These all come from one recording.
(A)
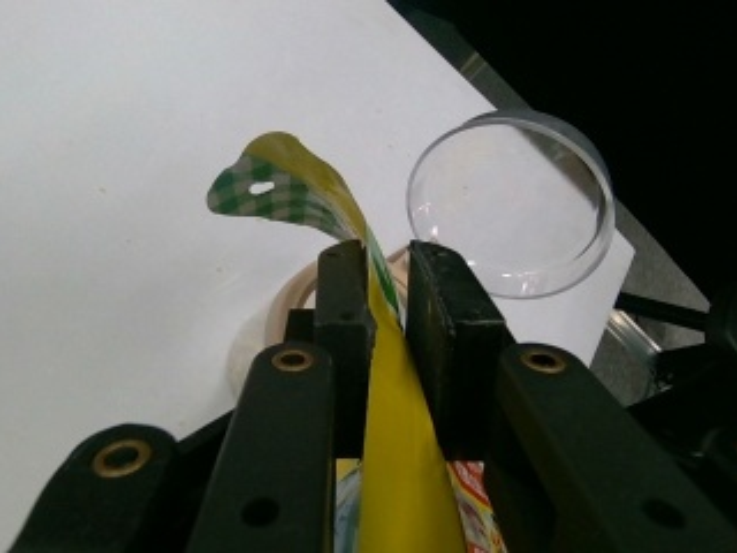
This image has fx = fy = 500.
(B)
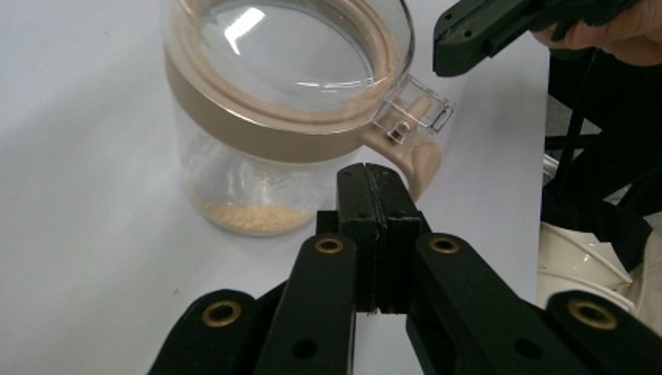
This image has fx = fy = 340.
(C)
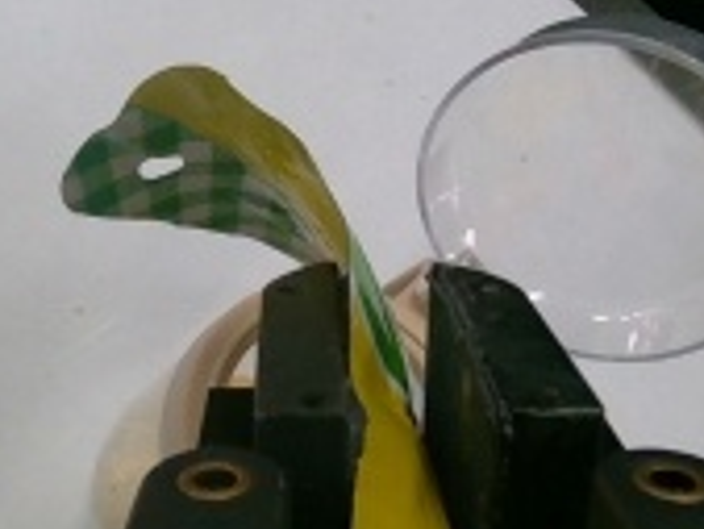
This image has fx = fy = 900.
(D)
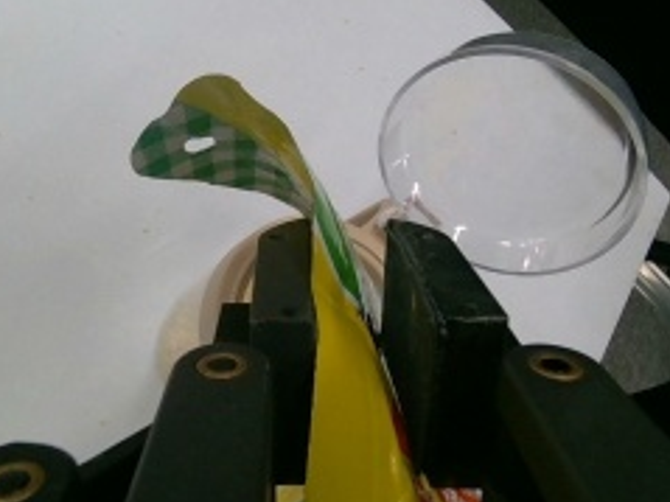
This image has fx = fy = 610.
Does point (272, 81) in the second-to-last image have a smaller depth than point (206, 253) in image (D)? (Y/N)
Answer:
N
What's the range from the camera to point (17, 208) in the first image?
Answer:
9.7 in
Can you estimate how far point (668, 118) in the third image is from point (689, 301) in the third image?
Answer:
1.7 in
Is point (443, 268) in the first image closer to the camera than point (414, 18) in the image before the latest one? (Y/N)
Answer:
Y
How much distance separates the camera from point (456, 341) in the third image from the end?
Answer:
2.2 in
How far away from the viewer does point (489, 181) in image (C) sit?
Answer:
8.3 in
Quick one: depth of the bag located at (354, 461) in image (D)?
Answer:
3.1 in
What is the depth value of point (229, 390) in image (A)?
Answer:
10.6 in
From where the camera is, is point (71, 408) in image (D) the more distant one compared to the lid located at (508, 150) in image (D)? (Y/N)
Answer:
Y
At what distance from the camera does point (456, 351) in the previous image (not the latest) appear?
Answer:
3.8 in
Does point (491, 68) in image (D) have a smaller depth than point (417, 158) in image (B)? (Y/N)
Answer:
N
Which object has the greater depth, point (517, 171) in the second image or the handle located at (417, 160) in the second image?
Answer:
Point (517, 171) in the second image
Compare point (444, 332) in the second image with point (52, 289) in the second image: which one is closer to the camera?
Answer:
Point (444, 332) in the second image
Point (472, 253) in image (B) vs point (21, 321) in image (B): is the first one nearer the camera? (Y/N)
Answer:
Y
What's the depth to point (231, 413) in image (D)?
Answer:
2.6 in
